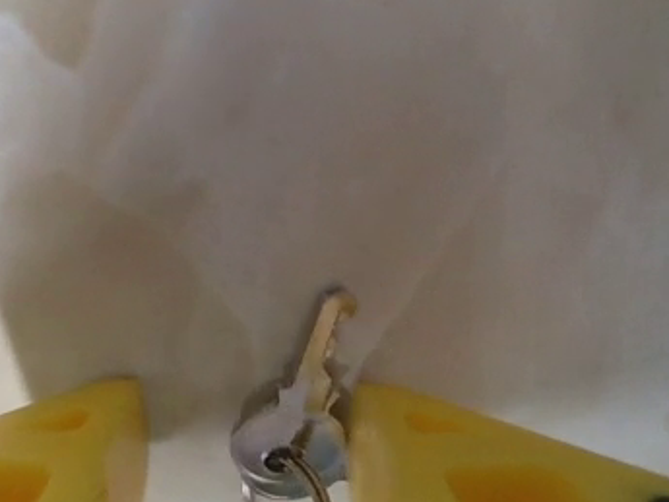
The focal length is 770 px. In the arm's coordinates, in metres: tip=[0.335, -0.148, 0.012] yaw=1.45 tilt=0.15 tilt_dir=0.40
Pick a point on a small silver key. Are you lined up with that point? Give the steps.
Small silver key: pixel (297, 413)
Spot straight below the gripper: (249, 416)
Error right in the picture ≈ 0.006 m
Error up in the picture ≈ 0.003 m
Picture right, in the arm's axes = (cos(yaw), sin(yaw)) = (cos(1.45), sin(1.45)) = (0.121, 0.993)
Picture up, in the arm's axes = (-sin(yaw), cos(yaw)) = (-0.993, 0.121)
Move = error right · picture right + error up · picture up = 0.006 · (0.121, 0.993) + 0.003 · (-0.993, 0.121) = (-0.002, 0.006) m
Target = tip + move = (0.335, -0.148) + (-0.002, 0.006) = (0.333, -0.142) m
Distance to move = √((-0.002)² + 0.006²) = 0.006 m
Lined up (within 0.02 m)? 0.006 < 0.02, so yes
